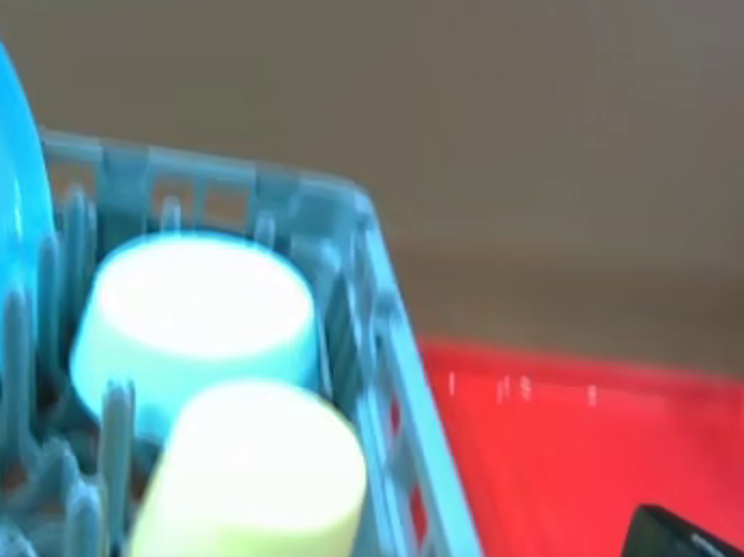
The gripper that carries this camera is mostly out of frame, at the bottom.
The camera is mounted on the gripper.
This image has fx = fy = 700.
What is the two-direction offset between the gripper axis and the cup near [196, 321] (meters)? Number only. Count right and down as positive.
[-0.04, 0.07]
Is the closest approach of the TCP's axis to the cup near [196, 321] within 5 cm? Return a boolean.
false
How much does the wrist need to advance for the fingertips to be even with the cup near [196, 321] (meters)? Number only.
0.19
